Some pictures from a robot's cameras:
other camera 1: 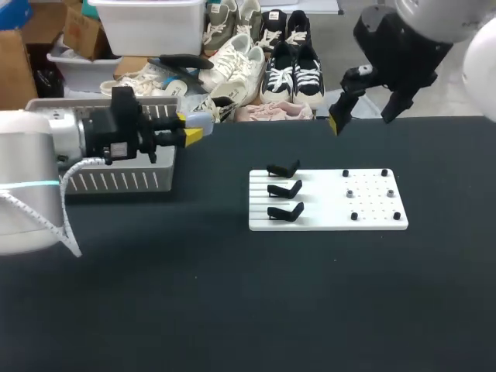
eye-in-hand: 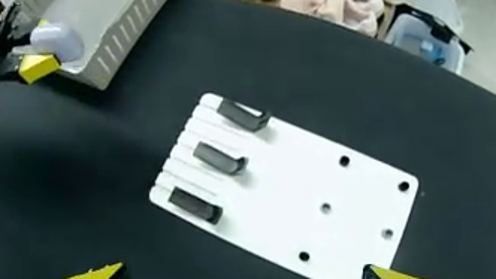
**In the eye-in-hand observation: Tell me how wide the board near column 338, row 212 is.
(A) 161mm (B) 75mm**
A

